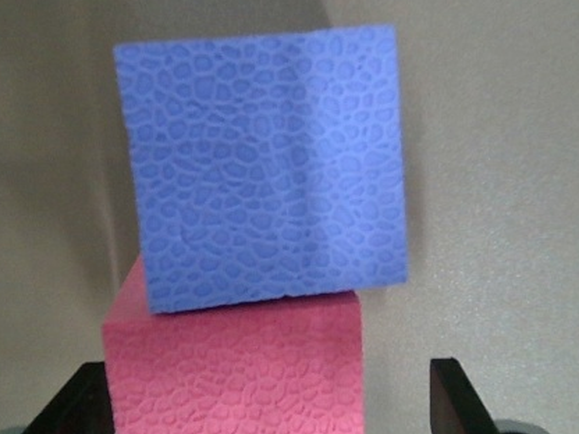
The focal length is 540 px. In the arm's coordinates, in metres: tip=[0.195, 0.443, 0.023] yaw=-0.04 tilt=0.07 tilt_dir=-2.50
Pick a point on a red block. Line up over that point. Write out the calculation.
Red block: pixel (235, 408)
Going straight down, the gripper lands at: (272, 369)
Offset right in the image ≈ -0.003 m
Offset up in the image ≈ 0.012 m (measured in the arm's xy plane; from this camera angle, the point appears below the landing spot)
Image right, in the arm's axes = (cos(yaw), sin(yaw)) = (cos(-0.04), sin(-0.04)) = (0.999, -0.040)
Image up, in the arm's axes = (-sin(yaw), cos(yaw)) = (0.040, 0.999)
Move = offset right × image right + offset up × image up = -0.003 × (0.999, -0.040) + 0.012 × (0.040, 0.999) = (-0.003, 0.012) m
Target = tip + move = (0.195, 0.443) + (-0.003, 0.012) = (0.192, 0.455) m
Length of the move = √((-0.003)² + 0.012²) = 0.012 m
Lined up to begin with (within 0.02 m)? 0.012 < 0.02, so yes
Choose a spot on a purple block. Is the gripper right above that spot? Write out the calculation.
Purple block: pixel (263, 171)
Going straight down, the gripper lands at: (272, 369)
Offset right in the image ≈ 0.004 m
Offset up in the image ≈ 0.067 m
Image right, in the arm's axes = (cos(yaw), sin(yaw)) = (cos(-0.04), sin(-0.04)) = (0.999, -0.040)
Image up, in the arm's axes = (-sin(yaw), cos(yaw)) = (0.040, 0.999)
Move = offset right × image right + offset up × image up = 0.004 × (0.999, -0.040) + 0.067 × (0.040, 0.999) = (0.007, 0.067) m
Target = tip + move = (0.195, 0.443) + (0.007, 0.067) = (0.202, 0.510) m
Length of the move = √(0.007² + 0.067²) = 0.067 m
Lined up (within 0.02 m)? 0.067 ≥ 0.02, so no
